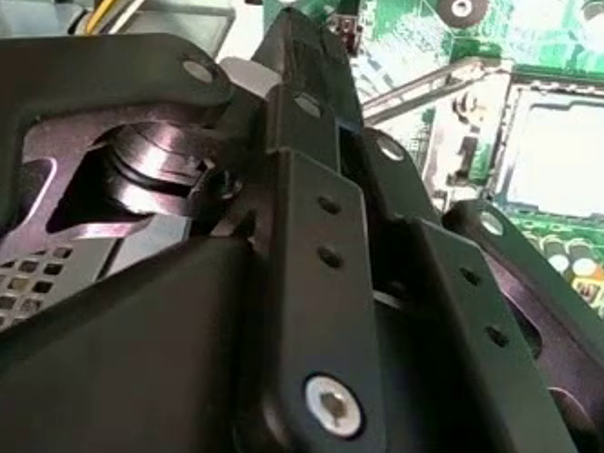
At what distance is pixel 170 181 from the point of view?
11.9 centimetres

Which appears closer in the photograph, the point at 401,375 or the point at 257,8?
the point at 401,375

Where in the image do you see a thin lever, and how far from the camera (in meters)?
(421, 86), 0.193 meters

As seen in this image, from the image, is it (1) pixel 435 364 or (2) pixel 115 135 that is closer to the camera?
(1) pixel 435 364

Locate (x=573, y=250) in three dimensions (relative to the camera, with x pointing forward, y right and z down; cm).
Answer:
(22.0, 8.0, 0.7)

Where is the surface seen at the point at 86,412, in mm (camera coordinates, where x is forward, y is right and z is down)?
(63, -19, 16)

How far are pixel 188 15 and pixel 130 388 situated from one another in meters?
0.150

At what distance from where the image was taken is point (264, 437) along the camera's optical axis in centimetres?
6.6

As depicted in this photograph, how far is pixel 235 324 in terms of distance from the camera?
0.082 m

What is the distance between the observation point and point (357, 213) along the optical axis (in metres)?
0.104

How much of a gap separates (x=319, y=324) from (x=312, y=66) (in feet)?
0.281

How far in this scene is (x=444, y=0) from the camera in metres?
0.178

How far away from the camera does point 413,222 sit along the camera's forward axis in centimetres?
11.3

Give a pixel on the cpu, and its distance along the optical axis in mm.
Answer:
(588, 157), 195 mm

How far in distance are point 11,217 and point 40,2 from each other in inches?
5.80

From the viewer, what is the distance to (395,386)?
0.291 feet

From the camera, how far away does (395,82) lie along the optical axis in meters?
0.195

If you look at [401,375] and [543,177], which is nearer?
[401,375]

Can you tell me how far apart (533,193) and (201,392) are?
0.505 feet
